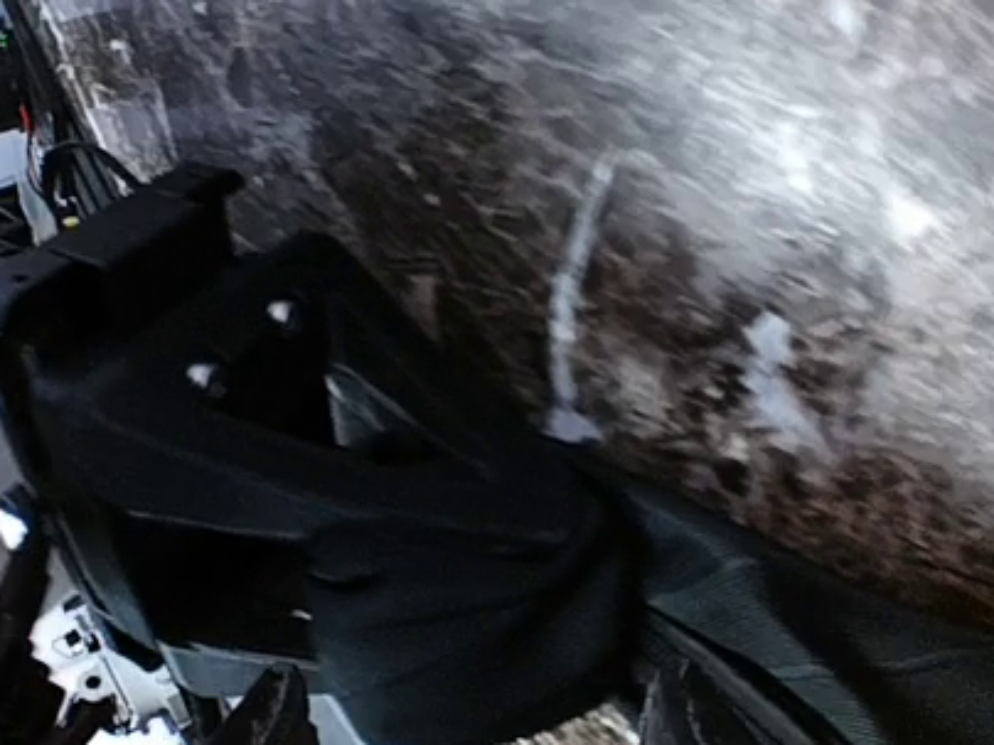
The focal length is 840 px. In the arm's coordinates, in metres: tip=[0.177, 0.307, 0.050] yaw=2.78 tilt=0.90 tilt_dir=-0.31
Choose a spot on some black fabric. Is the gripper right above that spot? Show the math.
Black fabric: pixel (960, 743)
Where the gripper would land: (685, 561)
Error right in the picture ≈ 0.047 m
Error up in the picture ≈ 0.000 m
Picture right, in the arm's axes = (cos(yaw), sin(yaw)) = (cos(2.78), sin(2.78)) = (-0.935, 0.354)
Picture up, in the arm's axes = (-sin(yaw), cos(yaw)) = (-0.354, -0.935)
Move = error right × picture right + error up × picture up = 0.047 × (-0.935, 0.354) + 0.000 × (-0.354, -0.935) = (-0.044, 0.017) m
Target = tip + move = (0.177, 0.307) + (-0.044, 0.017) = (0.133, 0.324) m
Length of the move = √((-0.044)² + 0.017²) = 0.047 m
Lined up (within 0.02 m)? 0.047 ≥ 0.02, so no
